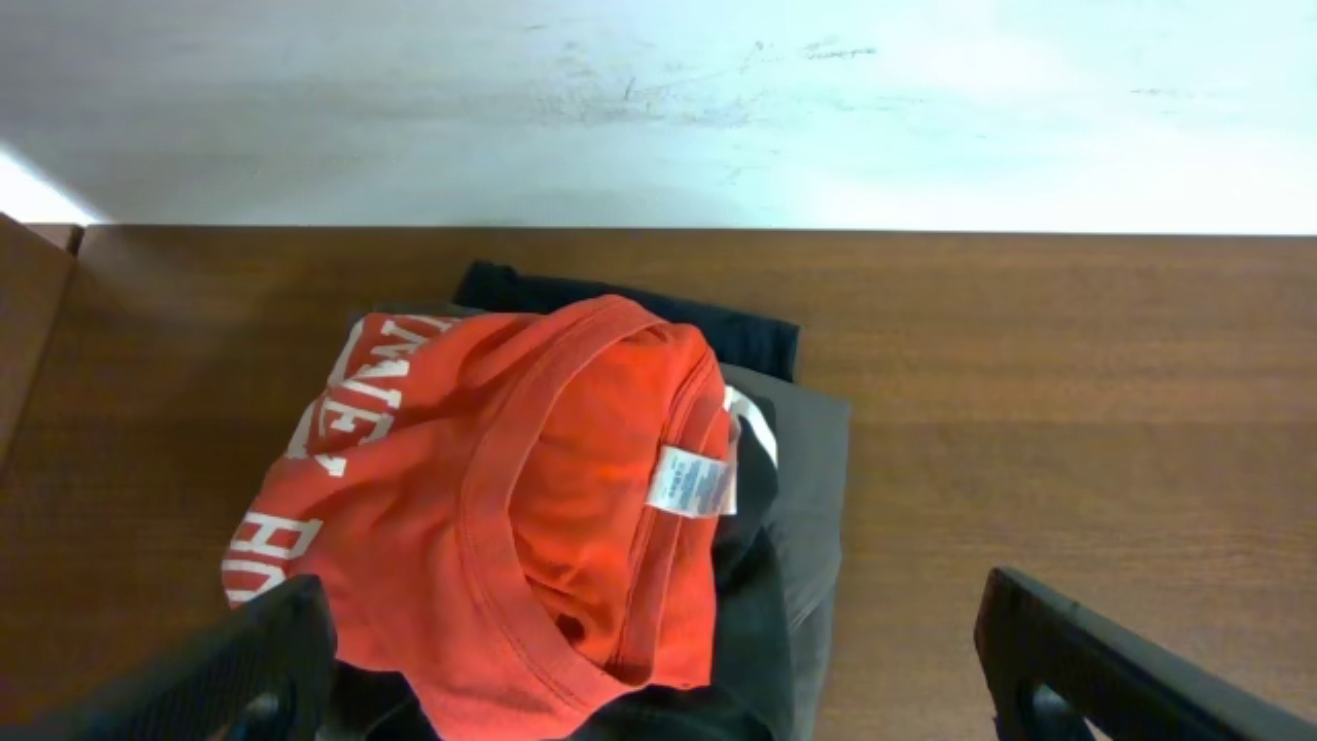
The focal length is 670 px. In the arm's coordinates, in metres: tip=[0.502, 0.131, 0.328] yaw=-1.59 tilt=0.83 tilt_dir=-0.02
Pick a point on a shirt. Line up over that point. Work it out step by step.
Shirt: pixel (517, 517)
Spot straight below the gripper: (654, 623)
Error right in the picture ≈ -0.059 m
Error up in the picture ≈ 0.041 m
Picture right, in the arm's axes = (cos(yaw), sin(yaw)) = (cos(-1.59), sin(-1.59)) = (-0.019, -1.000)
Picture up, in the arm's axes = (-sin(yaw), cos(yaw)) = (1.000, -0.019)
Move = error right * picture right + error up * picture up = -0.059 * (-0.019, -1.000) + 0.041 * (1.000, -0.019) = (0.042, 0.058) m
Goal = tip + move = (0.502, 0.131) + (0.042, 0.058) = (0.544, 0.189) m
Distance to move = sqrt(0.042^2 + 0.058^2) = 0.072 m
Already lined up (within 0.02 m)? 0.072 >= 0.02, so no
